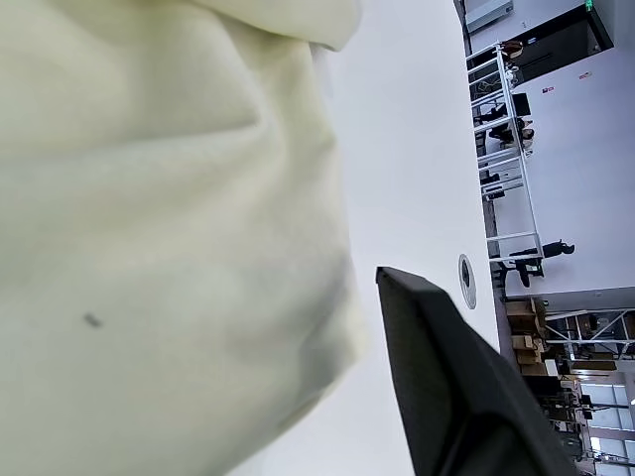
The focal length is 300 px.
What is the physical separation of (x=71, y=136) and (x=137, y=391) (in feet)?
0.187

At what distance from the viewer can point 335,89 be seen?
0.151m

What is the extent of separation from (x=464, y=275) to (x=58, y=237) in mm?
330

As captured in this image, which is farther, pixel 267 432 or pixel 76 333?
pixel 267 432

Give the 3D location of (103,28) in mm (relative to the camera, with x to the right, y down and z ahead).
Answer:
(-53, -57, 74)

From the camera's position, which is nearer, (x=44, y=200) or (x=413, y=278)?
(x=44, y=200)

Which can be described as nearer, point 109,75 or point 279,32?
point 109,75

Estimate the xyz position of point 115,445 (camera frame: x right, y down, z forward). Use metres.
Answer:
(-0.040, 0.038, 0.060)

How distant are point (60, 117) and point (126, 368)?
5.6 centimetres

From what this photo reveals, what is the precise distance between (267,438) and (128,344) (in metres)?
0.047

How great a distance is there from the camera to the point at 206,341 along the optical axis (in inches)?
3.04

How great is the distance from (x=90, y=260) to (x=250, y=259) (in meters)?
0.039

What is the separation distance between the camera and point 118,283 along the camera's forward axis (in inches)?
2.58

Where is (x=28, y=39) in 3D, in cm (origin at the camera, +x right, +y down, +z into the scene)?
(-6.1, -4.6, 6.1)

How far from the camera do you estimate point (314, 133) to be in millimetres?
118

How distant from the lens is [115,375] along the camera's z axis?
0.062 m

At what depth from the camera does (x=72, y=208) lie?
0.062 meters

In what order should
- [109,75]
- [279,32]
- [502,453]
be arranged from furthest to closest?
[279,32] → [109,75] → [502,453]

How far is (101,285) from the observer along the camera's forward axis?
0.063 meters

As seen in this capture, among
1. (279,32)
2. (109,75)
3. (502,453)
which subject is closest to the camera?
(502,453)

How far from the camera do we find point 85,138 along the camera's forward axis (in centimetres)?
6.7

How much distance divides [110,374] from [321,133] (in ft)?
0.343

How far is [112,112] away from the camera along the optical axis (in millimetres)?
72
